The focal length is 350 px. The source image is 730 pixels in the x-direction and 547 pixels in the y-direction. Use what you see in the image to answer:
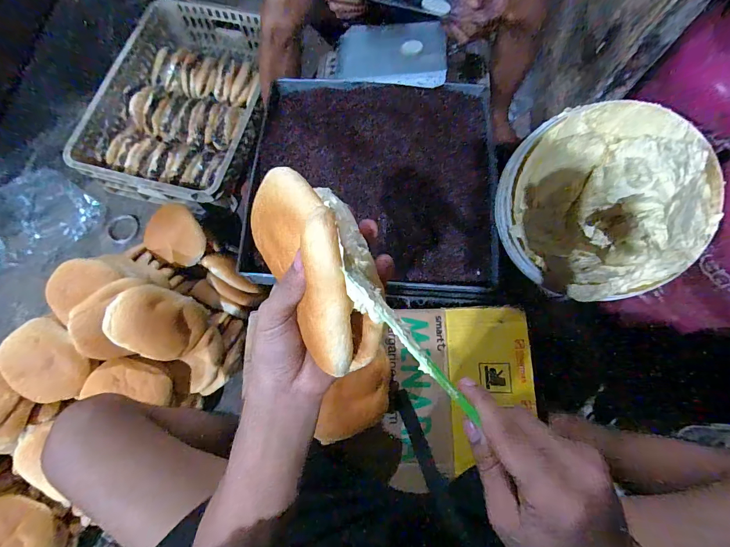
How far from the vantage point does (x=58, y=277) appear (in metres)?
0.74

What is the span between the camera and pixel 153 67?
1.10m

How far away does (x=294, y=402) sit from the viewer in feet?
0.80

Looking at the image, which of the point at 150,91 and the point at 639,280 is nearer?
the point at 639,280

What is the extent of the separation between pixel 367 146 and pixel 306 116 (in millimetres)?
148

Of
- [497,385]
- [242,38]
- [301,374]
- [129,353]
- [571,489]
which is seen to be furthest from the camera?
[242,38]

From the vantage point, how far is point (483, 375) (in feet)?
1.82

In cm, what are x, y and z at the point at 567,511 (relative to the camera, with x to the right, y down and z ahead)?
(9.4, 11.1, 16.2)

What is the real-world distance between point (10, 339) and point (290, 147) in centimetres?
66.9

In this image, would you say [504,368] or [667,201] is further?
[504,368]

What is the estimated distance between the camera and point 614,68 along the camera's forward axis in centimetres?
71.0

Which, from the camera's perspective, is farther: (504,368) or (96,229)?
(96,229)

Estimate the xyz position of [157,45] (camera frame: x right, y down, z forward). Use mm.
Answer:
(-663, -729, 1109)

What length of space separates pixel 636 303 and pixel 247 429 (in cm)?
83.8

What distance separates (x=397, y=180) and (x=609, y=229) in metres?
0.35

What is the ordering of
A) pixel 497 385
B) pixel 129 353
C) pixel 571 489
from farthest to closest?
1. pixel 129 353
2. pixel 497 385
3. pixel 571 489

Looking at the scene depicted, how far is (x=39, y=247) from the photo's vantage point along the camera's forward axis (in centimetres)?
101.2

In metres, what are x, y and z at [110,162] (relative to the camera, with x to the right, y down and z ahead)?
(-0.740, -0.322, 1.012)

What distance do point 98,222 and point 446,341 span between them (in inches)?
41.60

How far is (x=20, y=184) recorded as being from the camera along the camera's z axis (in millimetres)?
1044

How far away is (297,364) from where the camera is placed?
0.768 feet

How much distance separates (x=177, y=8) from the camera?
112.1 cm

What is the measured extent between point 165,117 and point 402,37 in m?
0.73
